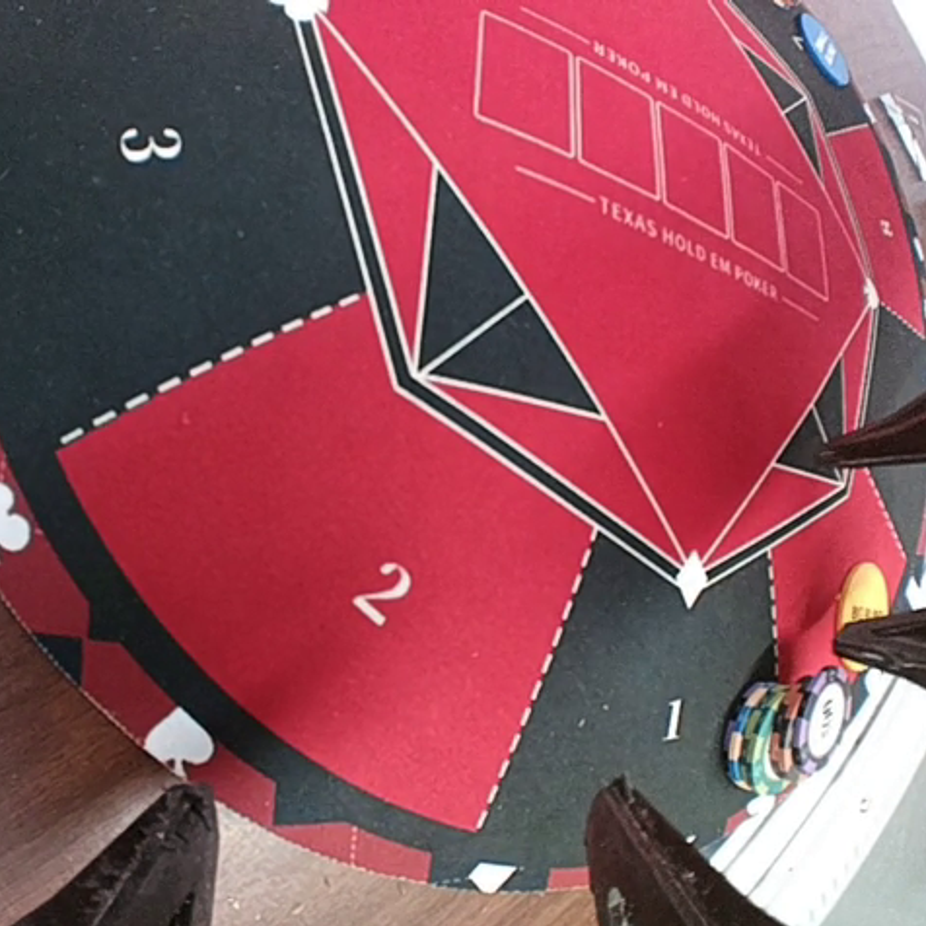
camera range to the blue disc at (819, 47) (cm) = 26.3
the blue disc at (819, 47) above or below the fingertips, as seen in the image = above
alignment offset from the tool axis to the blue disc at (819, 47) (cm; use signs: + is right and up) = 23.7, 20.4
